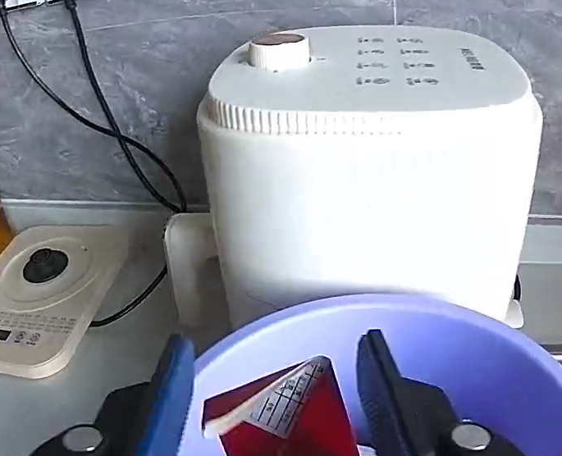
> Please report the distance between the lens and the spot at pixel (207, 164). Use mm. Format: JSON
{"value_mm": 277}
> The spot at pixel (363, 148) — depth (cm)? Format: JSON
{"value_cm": 22.6}
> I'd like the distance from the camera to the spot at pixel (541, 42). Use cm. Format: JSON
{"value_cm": 38.6}
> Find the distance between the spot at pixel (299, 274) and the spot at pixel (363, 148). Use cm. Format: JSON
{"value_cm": 8.2}
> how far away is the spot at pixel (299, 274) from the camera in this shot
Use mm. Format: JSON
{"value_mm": 273}
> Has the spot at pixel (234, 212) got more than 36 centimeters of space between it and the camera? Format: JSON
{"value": false}
